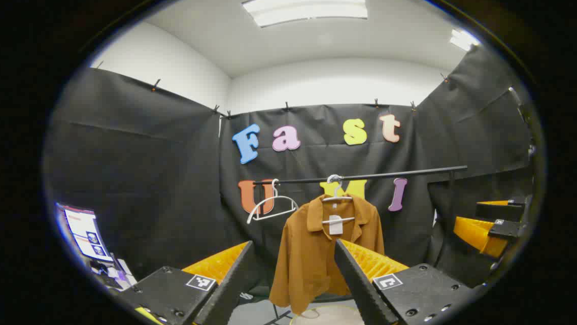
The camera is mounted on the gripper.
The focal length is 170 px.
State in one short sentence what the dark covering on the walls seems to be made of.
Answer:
It seems to be made of black fabric.
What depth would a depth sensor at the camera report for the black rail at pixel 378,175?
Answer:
Roughly 0.443 meters.
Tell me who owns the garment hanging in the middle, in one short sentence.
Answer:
The photo doesn't show who owns it, so I can't tell.
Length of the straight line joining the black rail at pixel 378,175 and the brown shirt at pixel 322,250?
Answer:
Roughly 0.346 meters.
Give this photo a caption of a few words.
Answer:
Robot gripper facing a hanging brown garment
